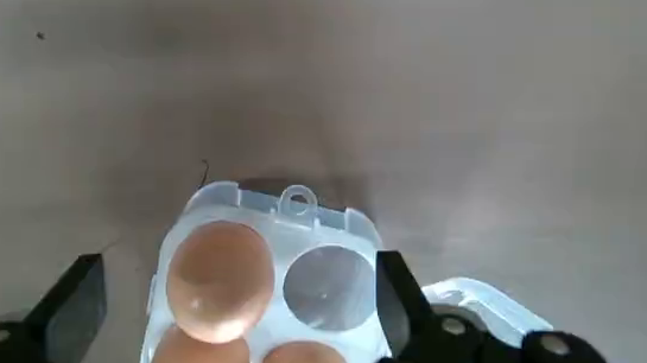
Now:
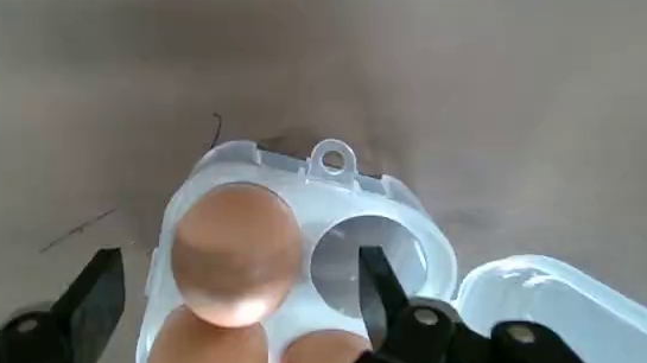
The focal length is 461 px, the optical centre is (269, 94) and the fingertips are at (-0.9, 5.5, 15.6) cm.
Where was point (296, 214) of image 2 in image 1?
[269, 246]
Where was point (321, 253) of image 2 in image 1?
[291, 278]
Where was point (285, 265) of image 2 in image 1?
[260, 290]
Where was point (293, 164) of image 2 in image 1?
[268, 202]
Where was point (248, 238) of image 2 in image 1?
[229, 268]
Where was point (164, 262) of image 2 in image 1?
[161, 288]
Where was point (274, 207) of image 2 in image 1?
[251, 241]
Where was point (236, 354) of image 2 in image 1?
out of view
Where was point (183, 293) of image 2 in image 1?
[175, 316]
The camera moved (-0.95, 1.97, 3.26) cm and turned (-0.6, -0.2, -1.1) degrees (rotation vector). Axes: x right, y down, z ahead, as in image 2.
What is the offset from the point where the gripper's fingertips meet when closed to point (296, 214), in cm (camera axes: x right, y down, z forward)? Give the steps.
Match in image 1: (269, 246)
Lens distortion: small
Corrected for the turn = (269, 246) rotated by (0.6, 0.2, 1.1) degrees = (268, 241)
Parallax in x = 268 - 296 = -28 px
Pixels from centre = 268 - 269 = -1 px
Depth = (focal length · move right - pixels from centre · move ahead) / parallax = (461 · (-0.95) - (-1) · 3.26) / (-28) = (-437.95 - (-3.26)) / (-28) = -434.69 / (-28) = 15.5 cm
Right of the camera = (x - centre x) · depth / focal length = (296 - 269) · 15.5 / 461 = 0.9 cm
Down from the camera = (y - centre y) · depth / focal length = (214 - 94) · 15.5 / 461 = 4.0 cm
Offset = (right, down, depth) - fingertips = (0.9, 4.0, 15.5) - (-0.9, 5.5, 15.6) = (1.8, -1.5, -0.1) cm
Would the fingertips close on that exact spot? maybe
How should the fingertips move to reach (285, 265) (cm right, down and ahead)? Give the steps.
Match in image 1: (260, 290)
Lens distortion: small
Corrected for the turn = (260, 290) rotated by (0.6, 0.2, 1.1) degrees = (258, 284)
Parallax in x = 258 - 285 = -27 px
Pixels from centre = 258 - 269 = -11 px
Depth = (focal length · move right - pixels from centre · move ahead) / parallax = (461 · (-0.95) - (-11) · 3.26) / (-27) = (-437.95 - (-35.86)) / (-27) = -402.09 / (-27) = 14.9 cm
Right of the camera = (x - centre x) · depth / focal length = (285 - 269) · 14.9 / 461 = 0.5 cm
Down from the camera = (y - centre y) · depth / focal length = (265 - 94) · 14.9 / 461 = 5.5 cm
Offset = (right, down, depth) - fingertips = (0.5, 5.5, 14.9) - (-0.9, 5.5, 15.6) = (1.4, 0.0, -0.7) cm
Would the fingertips close on that exact spot? yes
